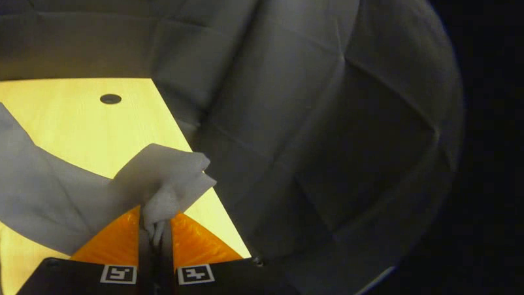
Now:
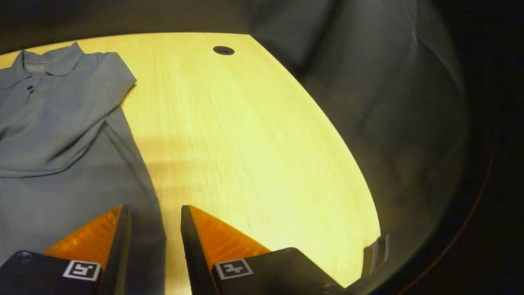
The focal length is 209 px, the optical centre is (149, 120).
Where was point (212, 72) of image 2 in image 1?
[86, 126]
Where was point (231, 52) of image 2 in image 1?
[118, 100]
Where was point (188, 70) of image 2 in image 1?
[58, 122]
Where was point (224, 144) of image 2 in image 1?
hidden
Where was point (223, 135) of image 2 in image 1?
hidden
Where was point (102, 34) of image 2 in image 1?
[4, 78]
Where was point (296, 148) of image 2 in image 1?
hidden
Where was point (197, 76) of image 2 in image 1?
[64, 128]
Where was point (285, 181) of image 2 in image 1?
hidden
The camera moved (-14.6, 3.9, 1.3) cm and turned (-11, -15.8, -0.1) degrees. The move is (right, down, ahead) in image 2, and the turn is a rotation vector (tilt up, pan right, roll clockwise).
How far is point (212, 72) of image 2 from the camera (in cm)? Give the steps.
In image 1: (86, 126)
Lens distortion: too large to triangulate
Depth by eye: about 39.2 cm
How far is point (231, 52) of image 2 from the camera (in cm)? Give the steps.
In image 1: (118, 100)
Lens distortion: too large to triangulate
Depth by eye: about 45.7 cm
